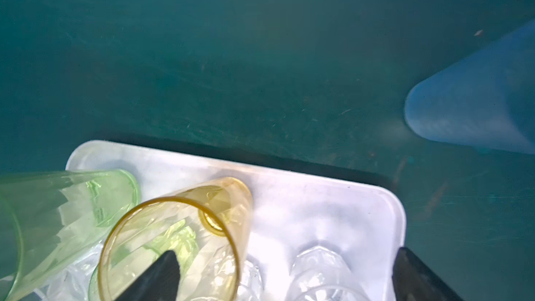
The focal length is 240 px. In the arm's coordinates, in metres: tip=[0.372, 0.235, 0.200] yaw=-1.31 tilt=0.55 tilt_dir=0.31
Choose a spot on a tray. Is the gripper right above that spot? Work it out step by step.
Tray: at (310, 210)
Spot straight below the gripper: (285, 191)
Error right in the picture ≈ 0.029 m
Error up in the picture ≈ -0.018 m
Picture right, in the arm's axes = (cos(yaw), sin(yaw)) = (cos(-1.31), sin(-1.31)) = (0.258, -0.966)
Picture up, in the arm's axes = (-sin(yaw), cos(yaw)) = (0.966, 0.258)
Move = error right * picture right + error up * picture up = 0.029 * (0.258, -0.966) + (-0.018) * (0.966, 0.258) = (-0.010, -0.033) m
Goal = tip + move = (0.372, 0.235) + (-0.010, -0.033) = (0.362, 0.202) m
Distance to move = sqrt((-0.010)^2 + (-0.033)^2) = 0.034 m
Lined up (within 0.02 m)? 0.034 >= 0.02, so no
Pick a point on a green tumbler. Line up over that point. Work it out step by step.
Green tumbler: at (17, 225)
Spot straight below the gripper: (285, 191)
Error right in the picture ≈ -0.157 m
Error up in the picture ≈ 0.001 m
Picture right, in the arm's axes = (cos(yaw), sin(yaw)) = (cos(-1.31), sin(-1.31)) = (0.258, -0.966)
Picture up, in the arm's axes = (-sin(yaw), cos(yaw)) = (0.966, 0.258)
Move = error right * picture right + error up * picture up = -0.157 * (0.258, -0.966) + 0.001 * (0.966, 0.258) = (-0.040, 0.152) m
Goal = tip + move = (0.372, 0.235) + (-0.040, 0.152) = (0.332, 0.387) m
Distance to move = sqrt((-0.040)^2 + 0.152^2) = 0.157 m
Lined up already (within 0.02 m)? 0.157 >= 0.02, so no
